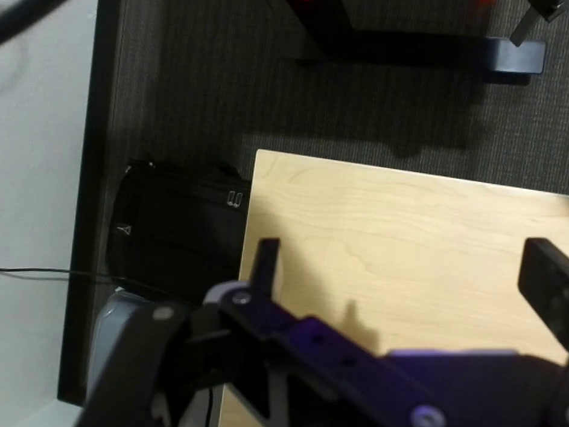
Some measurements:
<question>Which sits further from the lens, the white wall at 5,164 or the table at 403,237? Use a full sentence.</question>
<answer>Checking the table at 403,237 against the white wall at 5,164, the farther from the camera turns out to be the white wall.</answer>
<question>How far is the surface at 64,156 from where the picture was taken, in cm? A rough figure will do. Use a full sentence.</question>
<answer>Looking through the camera, the surface at 64,156 is about 126 centimeters away.</answer>
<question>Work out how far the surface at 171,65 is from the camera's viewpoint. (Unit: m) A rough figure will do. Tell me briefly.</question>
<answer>The surface at 171,65 sits 1.32 meters from the camera.</answer>
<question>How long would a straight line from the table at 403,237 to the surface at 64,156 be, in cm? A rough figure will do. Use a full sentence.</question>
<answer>A straight line from the table at 403,237 to the surface at 64,156 would be 111 centimeters long.</answer>
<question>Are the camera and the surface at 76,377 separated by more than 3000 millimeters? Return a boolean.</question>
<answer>False</answer>
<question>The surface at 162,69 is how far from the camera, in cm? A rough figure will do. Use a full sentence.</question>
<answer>Relative to the camera, the surface at 162,69 sits at a depth of 133 centimeters.</answer>
